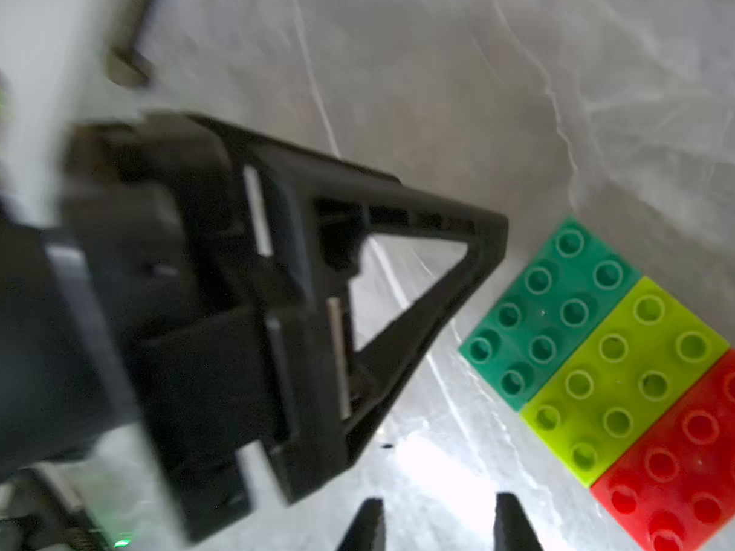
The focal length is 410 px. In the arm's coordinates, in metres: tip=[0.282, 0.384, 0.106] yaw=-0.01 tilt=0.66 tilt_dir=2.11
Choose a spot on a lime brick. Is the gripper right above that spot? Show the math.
Lime brick: pixel (647, 353)
Spot straight below the gripper: (512, 428)
Error right in the image ~ 0.053 m
Error up in the image ~ 0.036 m
Image right, in the arm's axes = (cos(yaw), sin(yaw)) = (cos(-0.01), sin(-0.01)) = (1.000, -0.010)
Image up, in the arm's axes = (-sin(yaw), cos(yaw)) = (0.010, 1.000)
Move = error right * image right + error up * image up = 0.053 * (1.000, -0.010) + 0.036 * (0.010, 1.000) = (0.053, 0.035) m
Goal = tip + move = (0.282, 0.384) + (0.053, 0.035) = (0.335, 0.419) m
Distance to move = sqrt(0.053**2 + 0.035**2) = 0.064 m
Lined up (within 0.02 m)? 0.064 >= 0.02, so no
